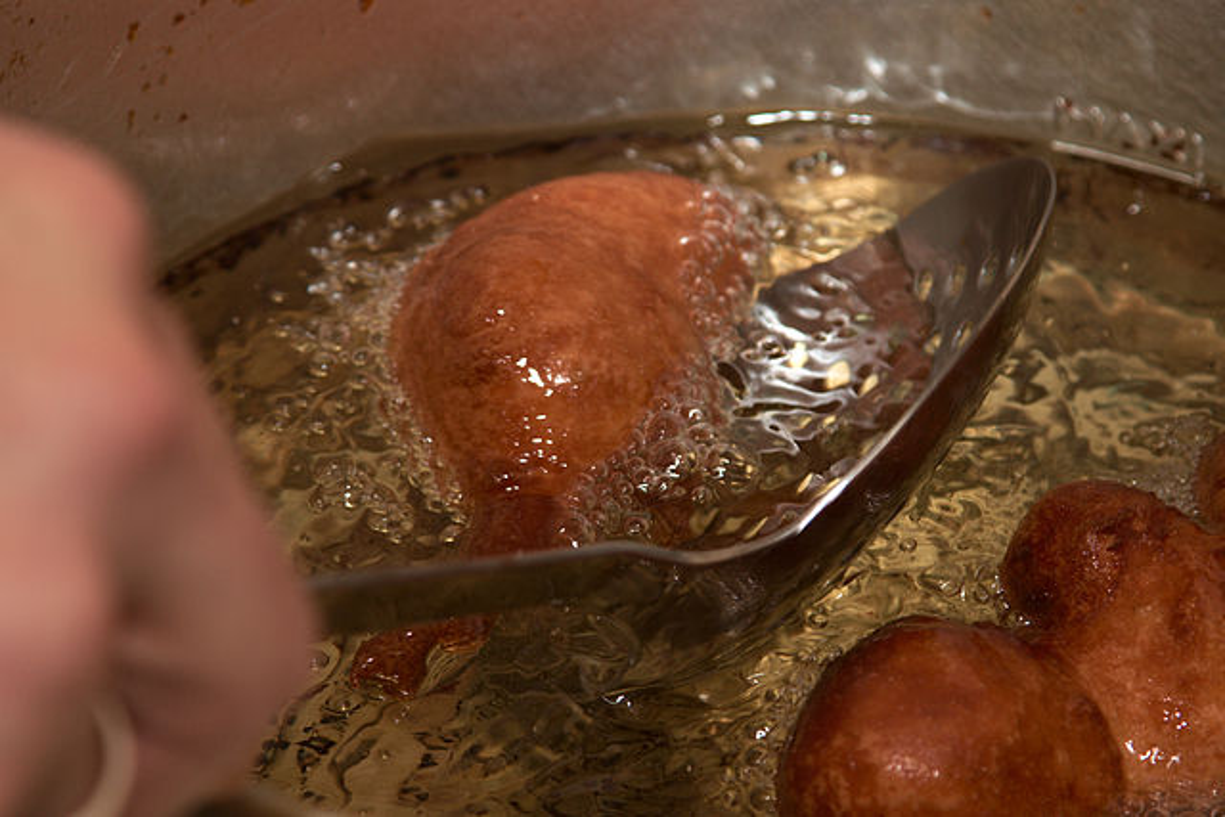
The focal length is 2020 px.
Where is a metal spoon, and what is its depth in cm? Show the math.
Pixel: (831, 527)
Endpoints: (332, 630), (1049, 211)
Size in pixels = √((1049 - 332)² + (630 - 211)²) = 830 px
Actual size ≈ 15.6 cm
Depth = focal length · actual size / size in pixels = 2020 · 15.6 / 830 = 38.0 cm
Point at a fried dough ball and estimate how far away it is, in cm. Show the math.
Pixel: (556, 349)
Endpoints: (353, 678), (678, 176)
Size in pixels = √((678 - 353)² + (678 - 176)²) = 598 px
Actual size ≈ 12.0 cm
Depth = focal length · actual size / size in pixels = 2020 · 12.0 / 598 = 40.5 cm
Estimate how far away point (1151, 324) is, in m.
0.460
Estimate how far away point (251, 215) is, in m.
0.511
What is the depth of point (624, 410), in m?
0.402
